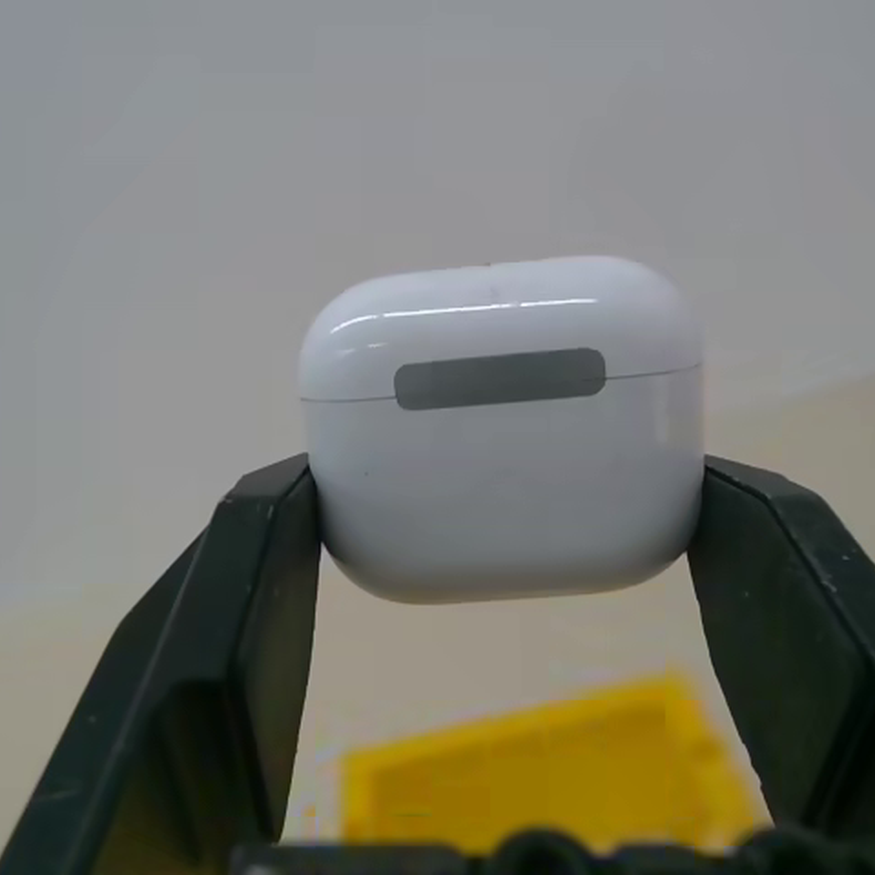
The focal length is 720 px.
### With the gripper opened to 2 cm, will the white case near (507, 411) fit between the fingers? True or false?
False.

